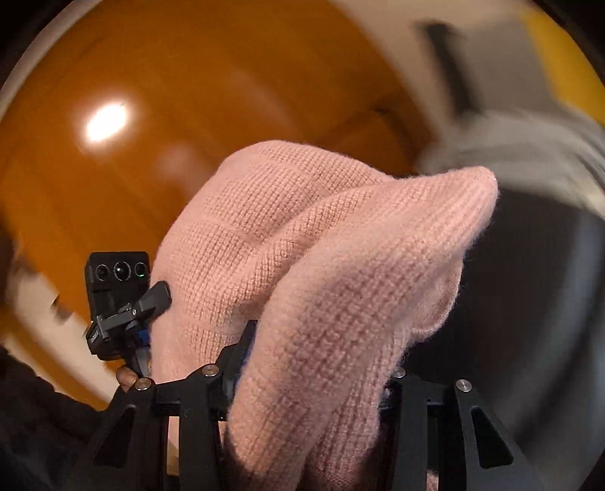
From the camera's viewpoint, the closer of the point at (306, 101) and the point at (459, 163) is the point at (459, 163).
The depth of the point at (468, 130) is 593 mm.
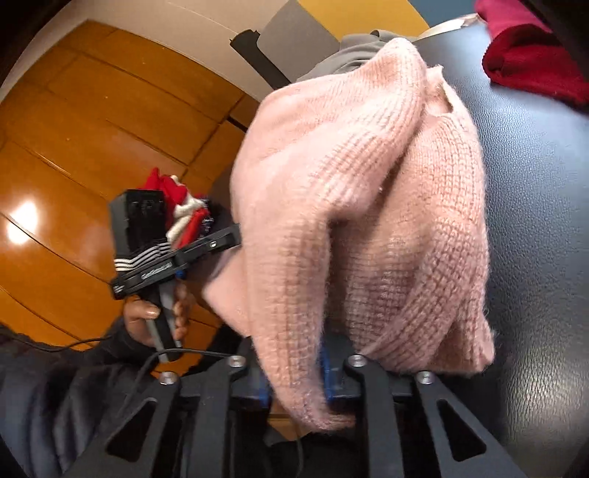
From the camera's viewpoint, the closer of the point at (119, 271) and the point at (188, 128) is the point at (119, 271).
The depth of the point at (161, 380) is 63 mm.
